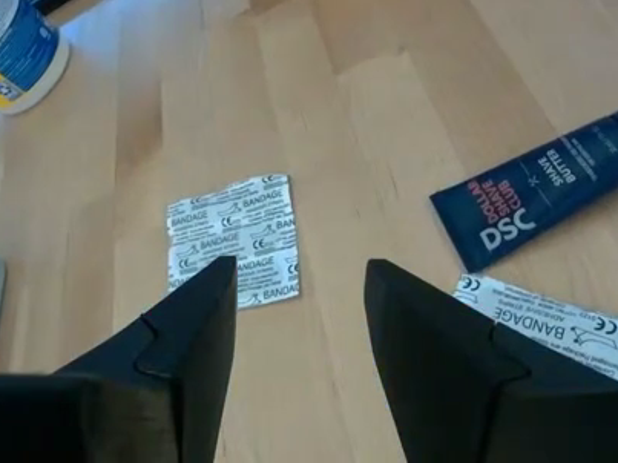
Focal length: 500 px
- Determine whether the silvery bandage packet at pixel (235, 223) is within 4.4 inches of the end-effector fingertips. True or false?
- False
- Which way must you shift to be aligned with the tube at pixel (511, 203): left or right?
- Right
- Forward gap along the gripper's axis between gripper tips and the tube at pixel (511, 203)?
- 4.6 inches
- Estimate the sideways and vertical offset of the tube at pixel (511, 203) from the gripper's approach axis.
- Right: 4.3 inches, then down: 1.1 inches
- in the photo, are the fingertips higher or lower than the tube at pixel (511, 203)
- Lower
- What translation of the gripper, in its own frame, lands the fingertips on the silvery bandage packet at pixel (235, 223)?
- Left: 0.9 inches, then down: 2.8 inches, then forward: 7.6 inches
